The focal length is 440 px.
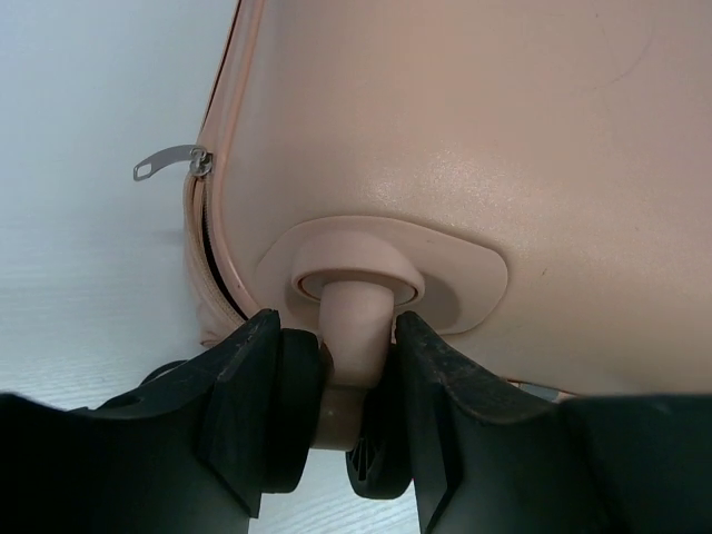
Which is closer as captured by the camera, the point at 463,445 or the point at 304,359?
the point at 463,445

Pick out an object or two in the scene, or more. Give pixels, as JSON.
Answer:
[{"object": "dark zip", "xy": [213, 261]}]

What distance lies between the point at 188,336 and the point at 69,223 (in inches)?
4.24

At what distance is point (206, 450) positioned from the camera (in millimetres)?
74

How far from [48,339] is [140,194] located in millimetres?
115

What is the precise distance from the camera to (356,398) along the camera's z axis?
13.1cm

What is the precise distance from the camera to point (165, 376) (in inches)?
3.57

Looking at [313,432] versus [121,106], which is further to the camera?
[121,106]

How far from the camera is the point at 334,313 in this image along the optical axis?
13.3 centimetres

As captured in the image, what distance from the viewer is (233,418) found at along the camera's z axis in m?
0.089

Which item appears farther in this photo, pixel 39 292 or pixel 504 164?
pixel 39 292

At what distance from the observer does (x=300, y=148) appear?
133 mm

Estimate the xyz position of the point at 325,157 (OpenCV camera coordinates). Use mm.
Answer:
(-9, -35, 131)

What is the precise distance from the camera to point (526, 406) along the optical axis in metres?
0.069

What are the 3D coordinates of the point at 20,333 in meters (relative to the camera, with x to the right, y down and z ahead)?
(-0.196, 0.035, 0.248)

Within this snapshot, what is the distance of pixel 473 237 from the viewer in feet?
0.442

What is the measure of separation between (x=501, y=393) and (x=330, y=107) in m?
0.097

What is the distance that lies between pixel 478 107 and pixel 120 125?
29.2 centimetres
